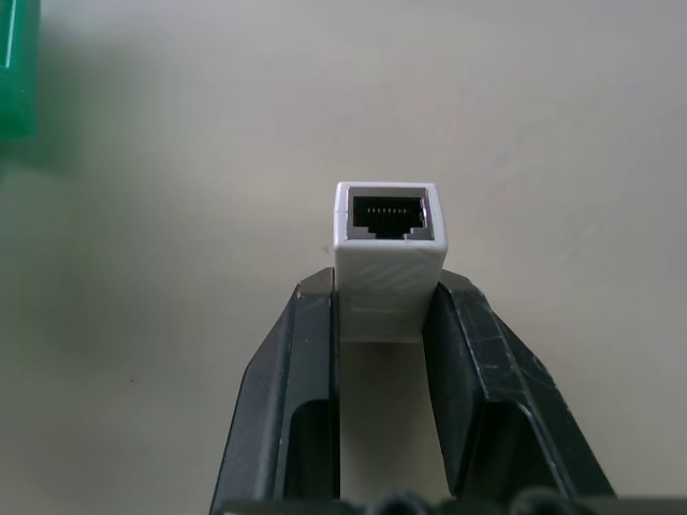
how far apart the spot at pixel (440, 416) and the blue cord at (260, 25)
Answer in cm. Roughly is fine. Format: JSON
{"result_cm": null}
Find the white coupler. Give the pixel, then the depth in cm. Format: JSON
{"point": [390, 253], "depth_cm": 8}
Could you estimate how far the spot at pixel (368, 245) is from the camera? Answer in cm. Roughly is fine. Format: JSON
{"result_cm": 8}
